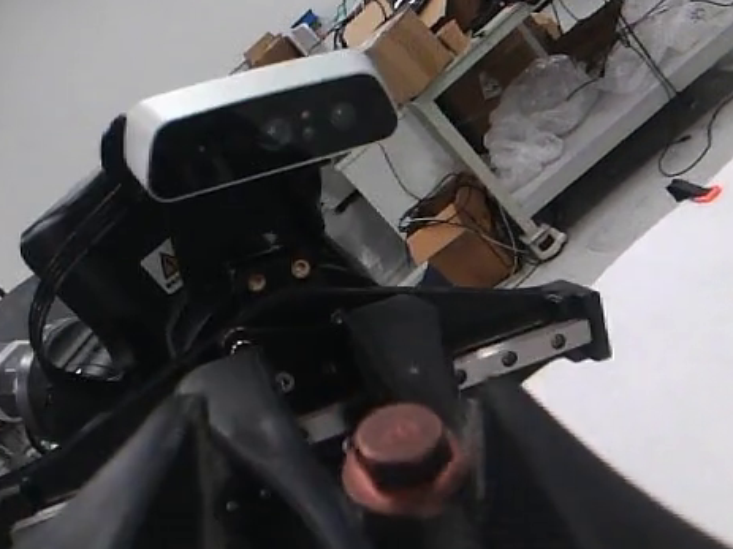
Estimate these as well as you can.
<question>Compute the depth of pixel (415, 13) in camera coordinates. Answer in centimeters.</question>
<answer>Pixel (415, 13) sits about 236.4 centimeters away.</answer>
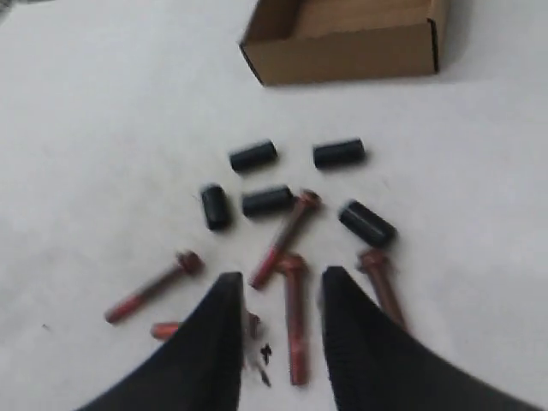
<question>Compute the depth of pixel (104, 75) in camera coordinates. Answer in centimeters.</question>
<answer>Pixel (104, 75) sits about 48.1 centimeters away.</answer>
